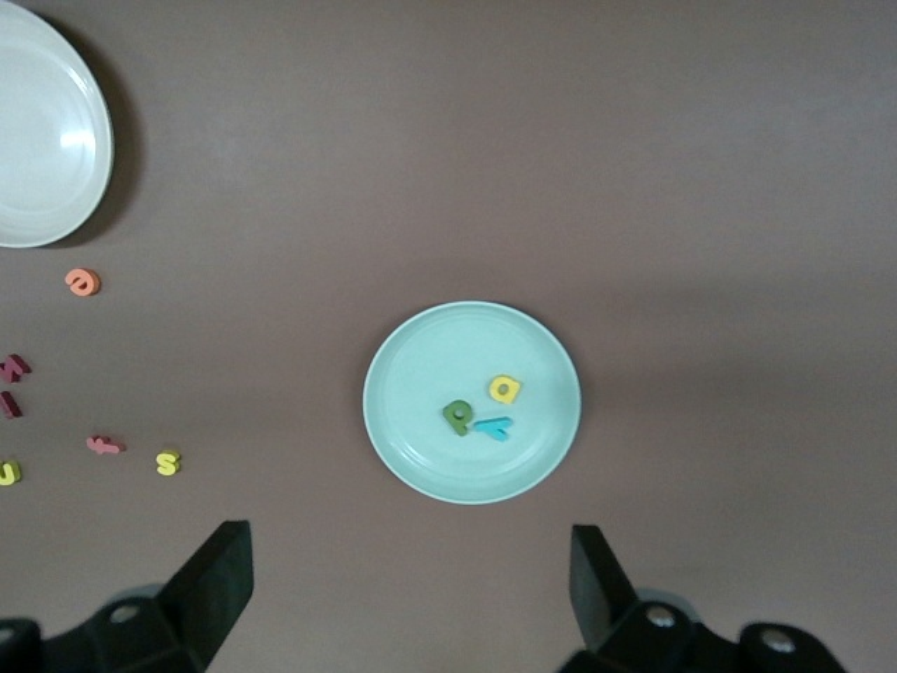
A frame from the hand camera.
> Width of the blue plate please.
7.8 in
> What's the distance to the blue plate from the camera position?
21.0 in
